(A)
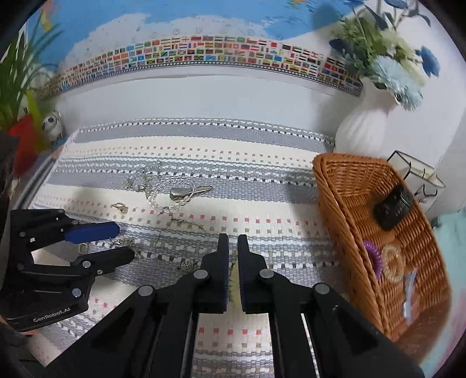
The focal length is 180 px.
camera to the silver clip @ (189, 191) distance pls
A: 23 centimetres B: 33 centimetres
A

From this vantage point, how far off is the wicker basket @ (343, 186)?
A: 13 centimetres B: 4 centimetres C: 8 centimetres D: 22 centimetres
D

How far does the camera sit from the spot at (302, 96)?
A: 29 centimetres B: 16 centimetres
A

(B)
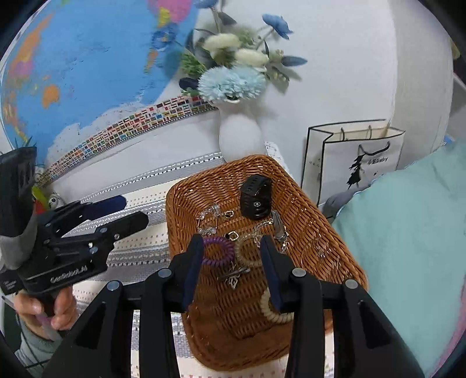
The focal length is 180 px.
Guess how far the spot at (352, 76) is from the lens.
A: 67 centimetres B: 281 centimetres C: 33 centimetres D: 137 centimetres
C

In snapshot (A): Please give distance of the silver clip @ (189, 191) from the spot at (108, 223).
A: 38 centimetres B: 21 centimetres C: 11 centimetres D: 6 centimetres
C

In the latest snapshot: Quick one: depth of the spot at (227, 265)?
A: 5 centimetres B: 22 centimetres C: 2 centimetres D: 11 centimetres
B

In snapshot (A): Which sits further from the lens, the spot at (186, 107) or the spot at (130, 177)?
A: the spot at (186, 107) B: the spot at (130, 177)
A

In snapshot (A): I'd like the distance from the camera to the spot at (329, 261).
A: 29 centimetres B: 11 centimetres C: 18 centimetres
C

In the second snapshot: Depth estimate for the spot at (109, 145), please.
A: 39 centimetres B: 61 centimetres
A

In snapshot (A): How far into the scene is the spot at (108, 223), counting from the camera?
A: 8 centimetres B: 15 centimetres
B

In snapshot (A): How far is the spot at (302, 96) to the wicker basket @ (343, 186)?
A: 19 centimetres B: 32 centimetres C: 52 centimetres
A

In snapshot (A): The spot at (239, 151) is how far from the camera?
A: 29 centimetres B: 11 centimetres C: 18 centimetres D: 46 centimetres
A

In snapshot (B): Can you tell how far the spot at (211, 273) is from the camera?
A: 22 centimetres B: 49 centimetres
A

